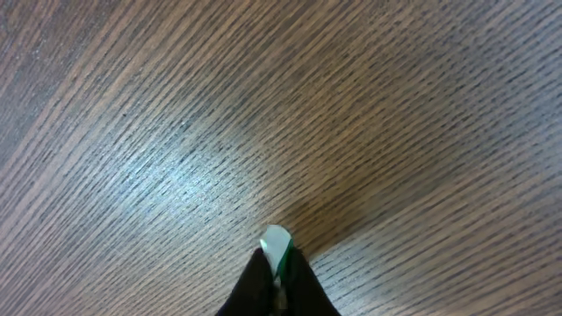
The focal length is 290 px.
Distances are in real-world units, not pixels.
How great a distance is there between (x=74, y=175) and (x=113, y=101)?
0.036 meters

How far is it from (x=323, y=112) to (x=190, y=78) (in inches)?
1.70

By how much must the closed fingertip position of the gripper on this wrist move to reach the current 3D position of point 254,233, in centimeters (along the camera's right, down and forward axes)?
(-0.9, -0.7, 0.8)

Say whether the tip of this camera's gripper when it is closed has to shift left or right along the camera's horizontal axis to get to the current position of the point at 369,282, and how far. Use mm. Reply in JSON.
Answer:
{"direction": "right", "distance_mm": 33}

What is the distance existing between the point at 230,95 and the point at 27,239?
11.3 centimetres

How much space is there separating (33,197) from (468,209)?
161mm

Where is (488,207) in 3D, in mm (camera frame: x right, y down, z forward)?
(65, 16, 87)

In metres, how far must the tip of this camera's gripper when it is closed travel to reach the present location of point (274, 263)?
0.011

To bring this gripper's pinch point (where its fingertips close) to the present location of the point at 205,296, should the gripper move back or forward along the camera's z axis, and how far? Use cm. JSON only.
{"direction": "forward", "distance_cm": 2.0}

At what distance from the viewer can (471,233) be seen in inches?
3.55

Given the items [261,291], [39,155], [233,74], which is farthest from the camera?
[39,155]

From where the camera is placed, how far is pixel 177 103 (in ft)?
0.307

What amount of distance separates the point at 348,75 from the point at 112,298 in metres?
0.133

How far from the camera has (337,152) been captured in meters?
0.090

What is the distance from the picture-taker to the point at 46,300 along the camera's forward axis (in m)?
0.131

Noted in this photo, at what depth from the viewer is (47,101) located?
0.101m

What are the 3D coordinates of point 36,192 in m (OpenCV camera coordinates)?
(-0.097, 0.014, 0.114)

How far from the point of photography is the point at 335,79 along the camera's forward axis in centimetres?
8.4

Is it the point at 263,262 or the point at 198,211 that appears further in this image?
the point at 198,211

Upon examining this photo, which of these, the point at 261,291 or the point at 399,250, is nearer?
the point at 261,291

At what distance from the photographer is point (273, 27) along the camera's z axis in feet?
0.270

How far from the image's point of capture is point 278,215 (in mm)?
99

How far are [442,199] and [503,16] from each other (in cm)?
5.3

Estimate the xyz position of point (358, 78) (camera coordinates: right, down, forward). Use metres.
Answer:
(0.023, -0.023, 0.083)

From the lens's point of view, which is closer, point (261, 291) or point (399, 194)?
point (261, 291)

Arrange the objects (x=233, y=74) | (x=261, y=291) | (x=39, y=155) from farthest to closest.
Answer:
(x=39, y=155), (x=233, y=74), (x=261, y=291)

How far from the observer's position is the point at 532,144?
80 mm
